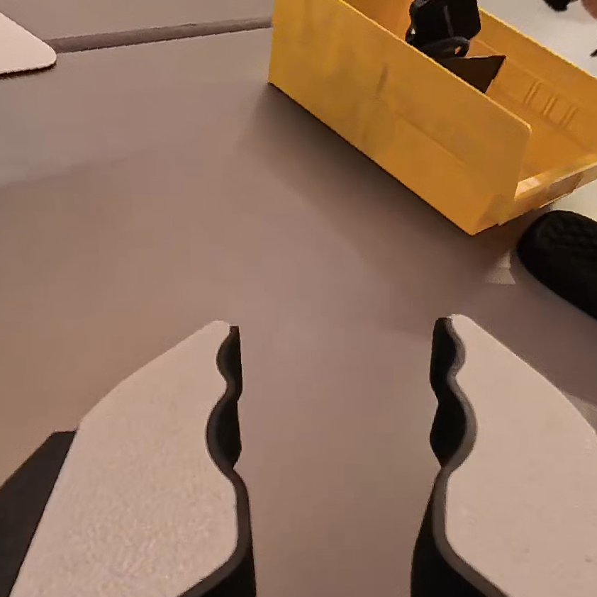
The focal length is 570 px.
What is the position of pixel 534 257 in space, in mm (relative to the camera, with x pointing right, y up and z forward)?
(196, 31, 459)

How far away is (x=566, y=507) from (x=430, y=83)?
428 mm

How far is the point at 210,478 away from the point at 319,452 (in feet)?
0.68

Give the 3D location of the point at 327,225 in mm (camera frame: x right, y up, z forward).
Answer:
(25, 51, 435)

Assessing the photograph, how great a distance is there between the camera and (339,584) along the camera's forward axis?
0.760 feet

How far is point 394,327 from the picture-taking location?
36.8 centimetres

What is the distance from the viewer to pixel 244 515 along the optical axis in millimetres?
76

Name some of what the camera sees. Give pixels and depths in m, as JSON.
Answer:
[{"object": "grey table", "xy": [106, 198], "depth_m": 0.390}, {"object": "switch", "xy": [445, 14], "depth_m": 0.543}]

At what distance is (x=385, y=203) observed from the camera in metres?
0.48

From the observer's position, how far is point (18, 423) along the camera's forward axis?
0.26 m

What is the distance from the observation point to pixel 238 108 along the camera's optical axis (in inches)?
21.08

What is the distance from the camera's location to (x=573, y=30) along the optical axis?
1332 millimetres

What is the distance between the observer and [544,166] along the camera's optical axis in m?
0.59
